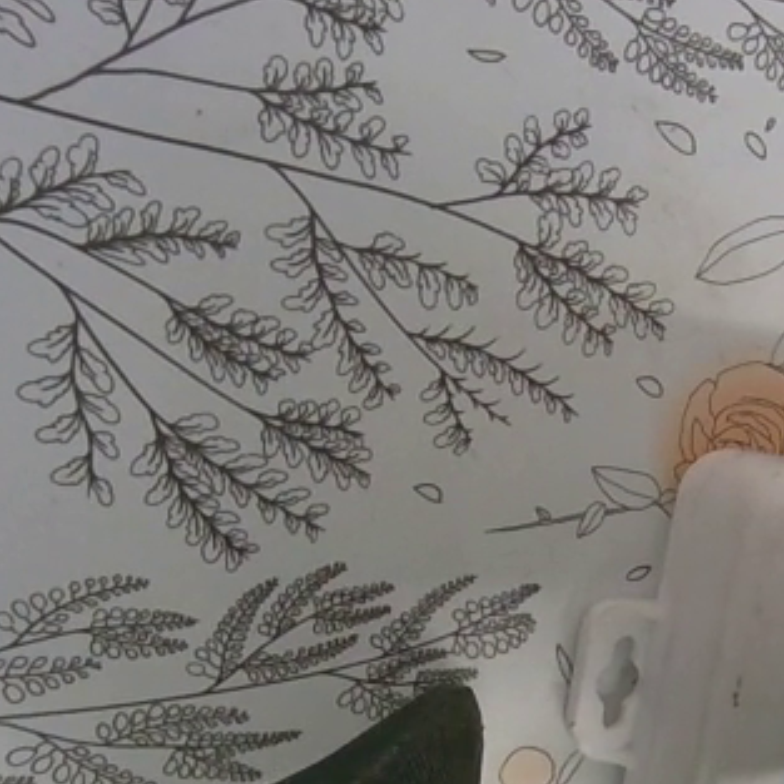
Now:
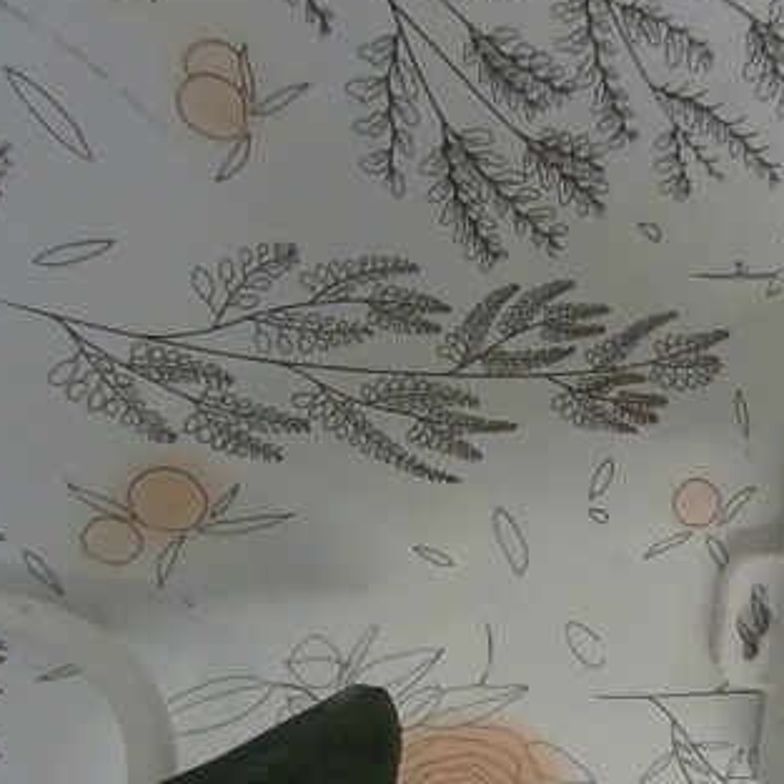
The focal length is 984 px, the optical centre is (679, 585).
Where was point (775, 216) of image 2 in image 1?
[575, 451]
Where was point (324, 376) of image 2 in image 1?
[44, 725]
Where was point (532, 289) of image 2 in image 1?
[294, 581]
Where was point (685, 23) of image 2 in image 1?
[438, 258]
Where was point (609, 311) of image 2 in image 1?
[393, 588]
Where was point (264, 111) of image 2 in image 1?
out of view
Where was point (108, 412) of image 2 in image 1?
out of view
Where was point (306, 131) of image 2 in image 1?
out of view
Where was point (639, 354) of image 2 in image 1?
[436, 628]
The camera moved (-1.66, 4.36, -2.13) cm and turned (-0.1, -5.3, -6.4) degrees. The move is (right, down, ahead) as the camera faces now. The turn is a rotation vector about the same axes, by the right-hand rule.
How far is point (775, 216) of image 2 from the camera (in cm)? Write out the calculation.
In image 1: (575, 451)
Lens distortion: small
Corrected for the turn = (575, 451) rotated by (0.1, 5.3, 6.4) degrees = (682, 444)
Disparity in y = 444 − 216 = 228 px
Pixels from centre = 444 − 585 = -141 px
Depth = (focal length × move down − pixels from centre × move ahead) / disparity = (984 × 4.36 − (-141) × (-2.13)) / 228 = (4290.24 − 300.33) / 228 = 3989.91 / 228 = 17.5 cm
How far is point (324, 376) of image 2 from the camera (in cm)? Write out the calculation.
In image 1: (44, 725)
Lens distortion: too large to triangulate
Depth by eye ≈ 16.0 cm
